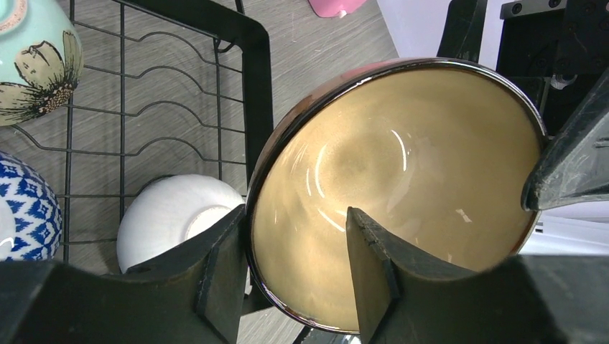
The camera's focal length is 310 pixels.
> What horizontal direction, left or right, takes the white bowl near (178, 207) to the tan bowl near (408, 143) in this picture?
Right
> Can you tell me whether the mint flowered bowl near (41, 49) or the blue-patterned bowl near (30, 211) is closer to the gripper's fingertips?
The blue-patterned bowl
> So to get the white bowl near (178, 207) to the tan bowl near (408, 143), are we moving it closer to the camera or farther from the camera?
Closer
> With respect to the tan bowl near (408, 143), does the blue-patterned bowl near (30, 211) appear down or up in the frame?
Down
